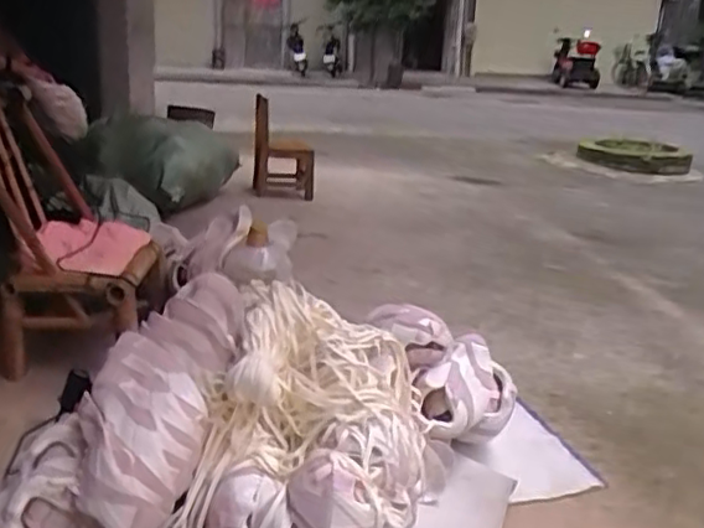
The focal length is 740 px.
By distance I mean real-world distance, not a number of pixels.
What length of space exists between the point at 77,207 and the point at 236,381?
34.68 inches

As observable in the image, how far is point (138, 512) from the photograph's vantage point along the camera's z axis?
3.352 feet

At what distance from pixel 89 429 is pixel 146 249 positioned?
2.439 ft

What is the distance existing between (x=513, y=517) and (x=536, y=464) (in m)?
0.180

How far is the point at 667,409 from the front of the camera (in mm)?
1702

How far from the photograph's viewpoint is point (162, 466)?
3.468ft

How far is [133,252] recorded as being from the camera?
169.1 cm

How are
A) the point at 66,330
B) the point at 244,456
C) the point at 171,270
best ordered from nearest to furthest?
the point at 244,456 < the point at 66,330 < the point at 171,270

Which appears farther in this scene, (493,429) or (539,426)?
(539,426)

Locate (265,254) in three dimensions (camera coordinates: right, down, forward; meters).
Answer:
(-0.194, -0.021, 1.668)

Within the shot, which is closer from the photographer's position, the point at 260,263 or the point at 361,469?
the point at 361,469

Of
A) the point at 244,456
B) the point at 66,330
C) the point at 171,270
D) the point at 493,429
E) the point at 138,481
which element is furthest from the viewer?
the point at 171,270

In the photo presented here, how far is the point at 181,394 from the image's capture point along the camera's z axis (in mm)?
1127

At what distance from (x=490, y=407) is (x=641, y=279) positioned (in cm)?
149.6

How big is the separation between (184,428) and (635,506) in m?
0.839

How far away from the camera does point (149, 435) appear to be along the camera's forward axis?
106.3 centimetres

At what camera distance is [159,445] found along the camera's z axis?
1.063m

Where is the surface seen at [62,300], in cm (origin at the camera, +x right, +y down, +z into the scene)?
(-59.2, 7.5, 150.5)

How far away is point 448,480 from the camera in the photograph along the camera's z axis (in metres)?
1.312

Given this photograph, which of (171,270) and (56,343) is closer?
(56,343)

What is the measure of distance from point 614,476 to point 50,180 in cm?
140.8

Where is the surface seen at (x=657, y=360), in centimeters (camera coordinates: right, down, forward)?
(81.8, 25.7, 200.1)

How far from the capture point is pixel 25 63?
8.555 feet
